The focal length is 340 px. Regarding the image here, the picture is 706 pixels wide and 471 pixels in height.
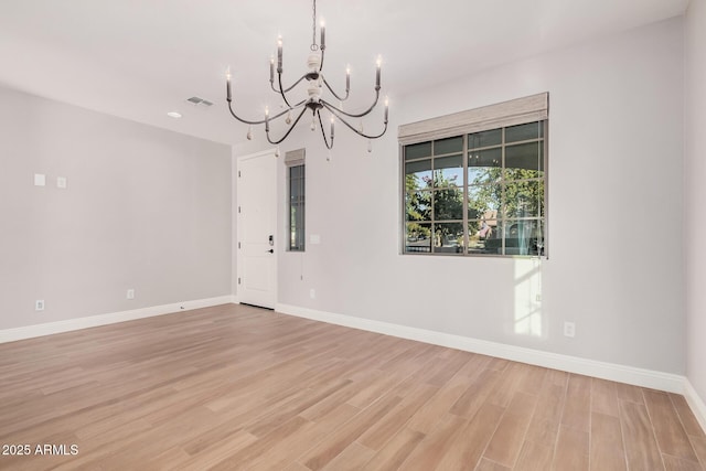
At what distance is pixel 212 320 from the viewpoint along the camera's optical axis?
4727mm

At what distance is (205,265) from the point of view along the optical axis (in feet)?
18.6

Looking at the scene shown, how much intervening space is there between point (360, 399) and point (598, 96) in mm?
3093

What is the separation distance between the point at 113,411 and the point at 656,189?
420cm

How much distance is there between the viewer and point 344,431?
199 centimetres

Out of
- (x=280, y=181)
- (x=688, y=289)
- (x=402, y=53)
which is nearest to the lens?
(x=688, y=289)

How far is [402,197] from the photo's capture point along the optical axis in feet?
13.0

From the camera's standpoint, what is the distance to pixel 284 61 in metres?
3.14

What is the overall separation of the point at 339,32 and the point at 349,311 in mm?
3120

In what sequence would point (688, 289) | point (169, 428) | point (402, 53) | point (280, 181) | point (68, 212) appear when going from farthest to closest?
point (280, 181)
point (68, 212)
point (402, 53)
point (688, 289)
point (169, 428)

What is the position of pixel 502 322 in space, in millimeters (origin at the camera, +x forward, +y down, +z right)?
(3229, 838, 1438)

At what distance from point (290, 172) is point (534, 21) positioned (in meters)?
3.64

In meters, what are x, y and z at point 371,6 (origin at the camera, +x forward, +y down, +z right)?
(2.40, -1.64, 0.13)

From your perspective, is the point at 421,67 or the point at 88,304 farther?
the point at 88,304

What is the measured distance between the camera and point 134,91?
3.79 meters

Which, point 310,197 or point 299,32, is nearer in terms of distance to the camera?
point 299,32

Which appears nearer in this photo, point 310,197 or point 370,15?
point 370,15

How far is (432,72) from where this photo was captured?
336cm

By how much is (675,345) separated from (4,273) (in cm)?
638

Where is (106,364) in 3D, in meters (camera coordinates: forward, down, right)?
(3.05, 1.17, -2.24)

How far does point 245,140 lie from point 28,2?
3.40 metres

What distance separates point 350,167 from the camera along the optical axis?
441 cm

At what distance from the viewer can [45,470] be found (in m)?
1.65
